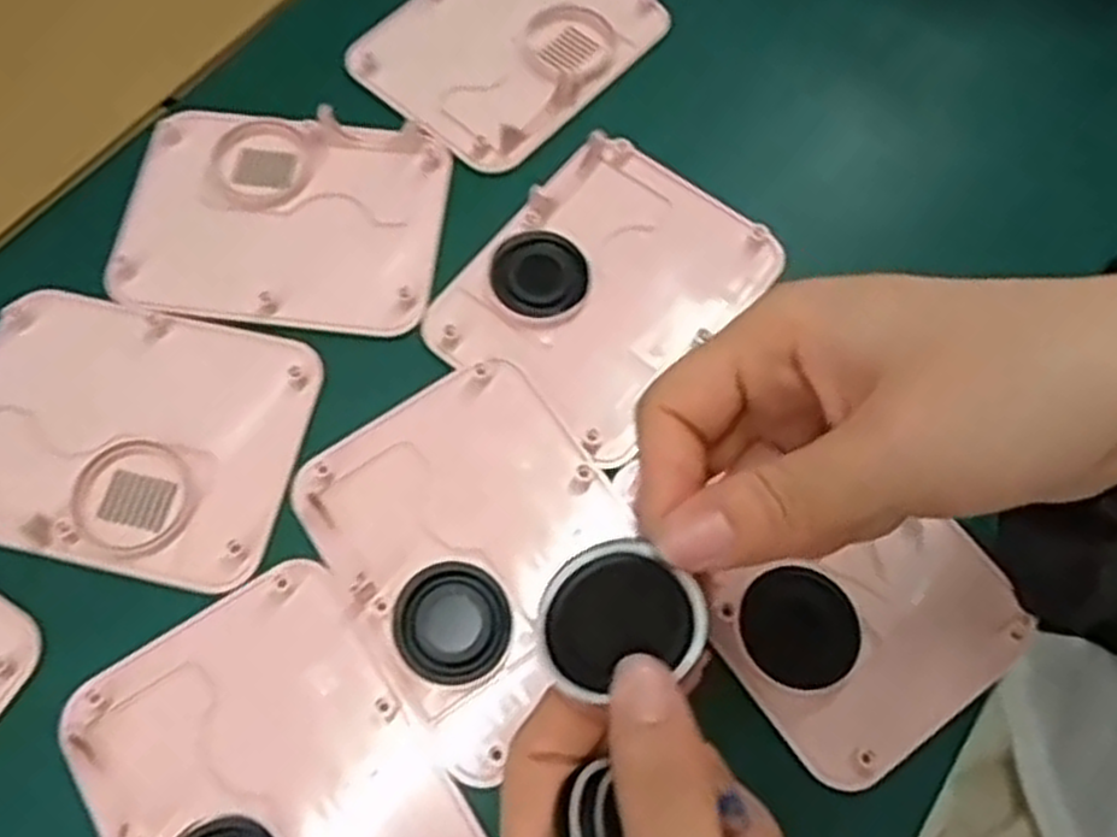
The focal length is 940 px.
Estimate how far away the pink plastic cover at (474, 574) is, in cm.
32.1
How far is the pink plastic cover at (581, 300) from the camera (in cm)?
36.7
